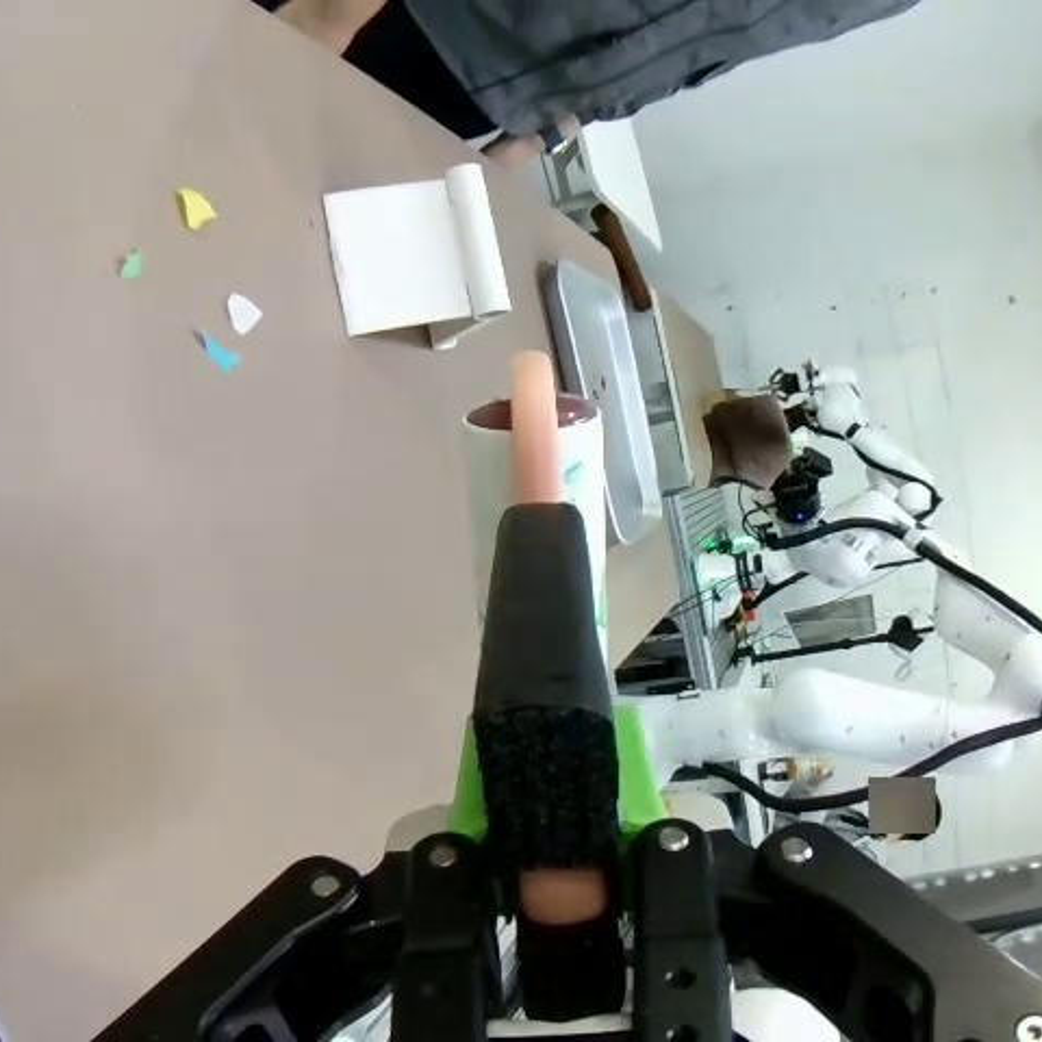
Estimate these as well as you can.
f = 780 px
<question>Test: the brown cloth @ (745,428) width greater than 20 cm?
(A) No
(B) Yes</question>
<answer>(A) No</answer>
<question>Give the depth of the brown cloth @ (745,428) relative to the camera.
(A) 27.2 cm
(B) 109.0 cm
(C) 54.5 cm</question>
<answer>(B) 109.0 cm</answer>
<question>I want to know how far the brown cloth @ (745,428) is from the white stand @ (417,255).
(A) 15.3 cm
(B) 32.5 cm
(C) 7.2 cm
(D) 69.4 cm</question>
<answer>(D) 69.4 cm</answer>
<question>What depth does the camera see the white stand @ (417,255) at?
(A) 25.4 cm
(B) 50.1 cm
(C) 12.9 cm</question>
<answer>(B) 50.1 cm</answer>
